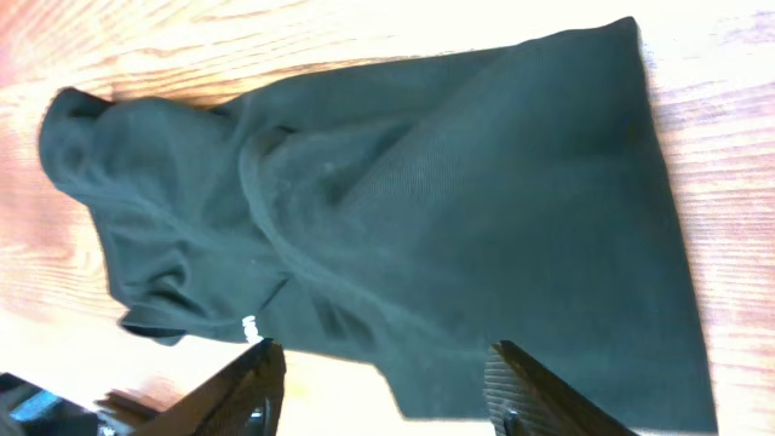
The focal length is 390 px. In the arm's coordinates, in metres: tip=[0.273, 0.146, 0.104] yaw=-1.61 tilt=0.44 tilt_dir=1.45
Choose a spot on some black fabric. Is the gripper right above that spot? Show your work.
Black fabric: at (413, 206)
Where the gripper would land: (475, 224)
Offset right in the picture ≈ -0.025 m
Offset up in the picture ≈ 0.007 m
Picture right, in the arm's axes = (cos(yaw), sin(yaw)) = (cos(-1.61), sin(-1.61)) = (-0.039, -0.999)
Picture up, in the arm's axes = (-sin(yaw), cos(yaw)) = (0.999, -0.039)
Move = offset right × picture right + offset up × picture up = -0.025 × (-0.039, -0.999) + 0.007 × (0.999, -0.039) = (0.008, 0.025) m
New position = tip + move = (0.273, 0.146) + (0.008, 0.025) = (0.281, 0.171) m
Length of the move = √(0.008² + 0.025²) = 0.026 m
Lined up (within 0.02 m)? 0.026 ≥ 0.02, so no
